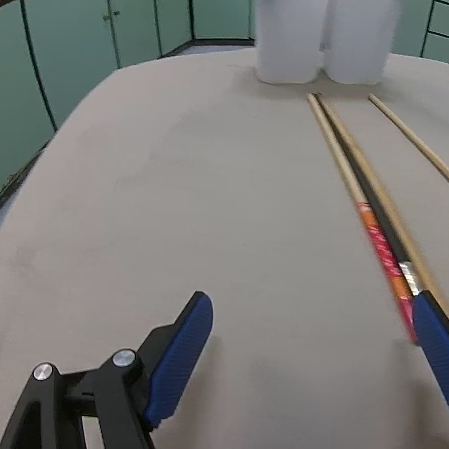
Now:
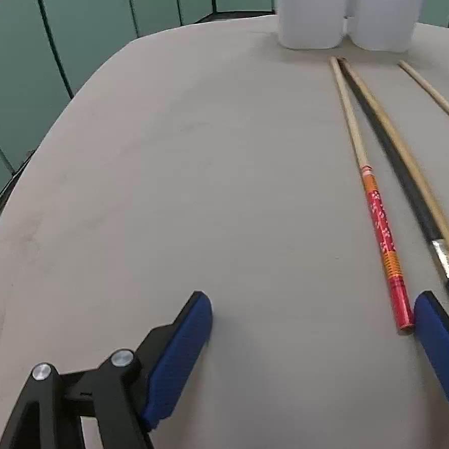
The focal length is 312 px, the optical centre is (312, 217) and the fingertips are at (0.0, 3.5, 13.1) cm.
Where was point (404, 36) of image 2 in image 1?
[376, 70]
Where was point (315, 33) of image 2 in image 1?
[292, 68]
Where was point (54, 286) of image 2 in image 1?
[55, 307]
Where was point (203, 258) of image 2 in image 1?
[200, 279]
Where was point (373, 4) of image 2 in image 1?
[347, 39]
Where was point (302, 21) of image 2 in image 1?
[281, 57]
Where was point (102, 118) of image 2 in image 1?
[96, 149]
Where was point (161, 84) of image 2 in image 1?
[150, 117]
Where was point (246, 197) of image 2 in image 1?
[237, 226]
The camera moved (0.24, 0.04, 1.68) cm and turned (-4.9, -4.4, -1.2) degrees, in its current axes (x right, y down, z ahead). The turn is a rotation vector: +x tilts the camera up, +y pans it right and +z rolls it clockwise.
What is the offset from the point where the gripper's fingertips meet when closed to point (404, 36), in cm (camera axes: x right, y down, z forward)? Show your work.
Same point in image 1: (376, 70)
Lens distortion: too large to triangulate
Depth ≈ 26.4 cm
Right of the camera ≈ 9.1 cm
Down from the camera ≈ -18.1 cm
From the fingertips = (right, down, depth) − fingertips = (9.1, -18.1, 26.4) − (0.0, 3.5, 13.1) = (9.1, -21.6, 13.3) cm
Would the fingertips close on that exact spot? no
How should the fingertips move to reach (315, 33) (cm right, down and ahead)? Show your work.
Same point in image 1: (292, 68)
Lens distortion: too large to triangulate
Depth ≈ 25.5 cm
Right of the camera ≈ 0.2 cm
Down from the camera ≈ -17.2 cm
From the fingertips = (right, down, depth) − fingertips = (0.2, -17.2, 25.5) − (0.0, 3.5, 13.1) = (0.2, -20.7, 12.4) cm
Would the fingertips close on that exact spot? no
